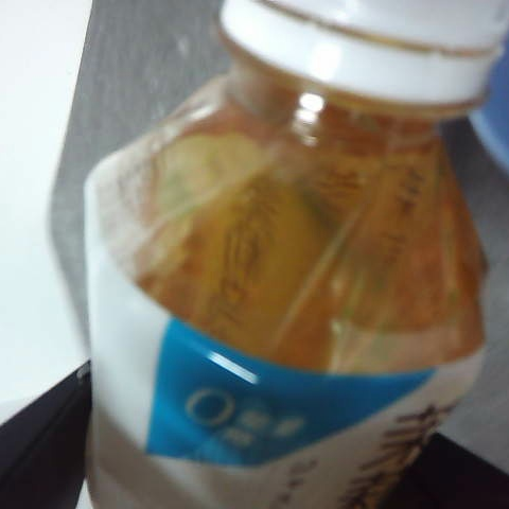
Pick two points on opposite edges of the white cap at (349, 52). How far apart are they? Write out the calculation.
True span ≈ 14.0 cm
Edges: (250, 52), (501, 52)
Apparent span = 501 - 250 = 251 px
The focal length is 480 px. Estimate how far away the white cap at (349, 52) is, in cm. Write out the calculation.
Distance = focal length · true span / apparent span = 480 · 14.0 / 251 = 26.8 cm
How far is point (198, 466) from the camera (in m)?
0.068
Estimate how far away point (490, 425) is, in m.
0.231
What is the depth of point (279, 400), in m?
0.099
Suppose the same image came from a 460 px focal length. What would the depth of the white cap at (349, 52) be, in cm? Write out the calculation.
Distance = focal length · true span / apparent span = 460 · 14.0 / 251 = 25.7 cm
